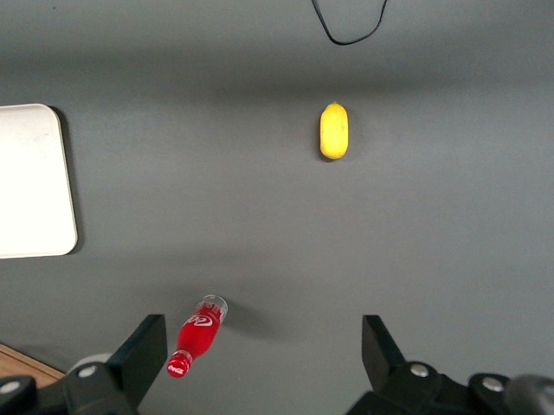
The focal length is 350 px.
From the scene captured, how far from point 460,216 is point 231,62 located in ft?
1.479

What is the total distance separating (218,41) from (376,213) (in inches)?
14.82

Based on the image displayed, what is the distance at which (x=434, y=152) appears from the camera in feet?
1.829

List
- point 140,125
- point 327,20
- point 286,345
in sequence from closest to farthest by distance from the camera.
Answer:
point 327,20
point 140,125
point 286,345

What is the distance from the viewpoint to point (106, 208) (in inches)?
23.21

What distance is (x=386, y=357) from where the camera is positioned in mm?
112

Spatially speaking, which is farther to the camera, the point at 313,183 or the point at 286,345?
the point at 286,345

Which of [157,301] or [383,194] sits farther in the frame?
[157,301]

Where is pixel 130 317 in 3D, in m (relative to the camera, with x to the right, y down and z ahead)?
(-0.276, 0.206, 0.628)

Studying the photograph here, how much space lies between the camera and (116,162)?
579 millimetres

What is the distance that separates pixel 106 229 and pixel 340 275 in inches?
16.17

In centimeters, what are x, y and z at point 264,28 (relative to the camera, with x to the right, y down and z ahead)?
(-2.8, -27.7, 53.9)

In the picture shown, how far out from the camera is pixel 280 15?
21.09 inches

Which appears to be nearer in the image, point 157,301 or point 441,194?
point 441,194

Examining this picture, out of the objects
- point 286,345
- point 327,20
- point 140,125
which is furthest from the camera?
point 286,345

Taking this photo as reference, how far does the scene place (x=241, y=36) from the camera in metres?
0.543

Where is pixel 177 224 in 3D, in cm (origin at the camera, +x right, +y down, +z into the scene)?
(-17.9, 3.3, 58.9)

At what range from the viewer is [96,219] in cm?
59.3

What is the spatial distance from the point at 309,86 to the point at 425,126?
0.197 metres

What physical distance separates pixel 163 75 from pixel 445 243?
0.541 metres

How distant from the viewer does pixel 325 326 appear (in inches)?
23.84

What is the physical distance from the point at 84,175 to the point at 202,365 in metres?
0.393

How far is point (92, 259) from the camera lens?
605mm
